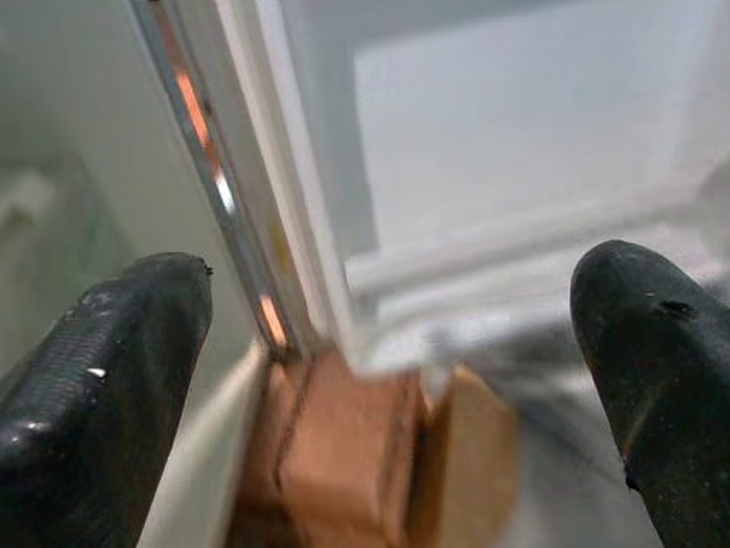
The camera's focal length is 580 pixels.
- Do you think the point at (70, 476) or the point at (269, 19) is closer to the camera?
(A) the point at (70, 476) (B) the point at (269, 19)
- A
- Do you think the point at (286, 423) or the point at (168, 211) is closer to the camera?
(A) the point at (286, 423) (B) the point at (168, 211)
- B
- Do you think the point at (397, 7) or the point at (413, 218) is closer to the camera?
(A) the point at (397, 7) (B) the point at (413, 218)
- A
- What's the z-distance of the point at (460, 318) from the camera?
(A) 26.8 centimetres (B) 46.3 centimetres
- B
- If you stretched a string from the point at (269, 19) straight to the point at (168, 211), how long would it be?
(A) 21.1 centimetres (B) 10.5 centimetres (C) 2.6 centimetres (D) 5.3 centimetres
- A
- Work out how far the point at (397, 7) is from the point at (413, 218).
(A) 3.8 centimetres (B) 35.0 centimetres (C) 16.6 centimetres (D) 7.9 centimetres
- C
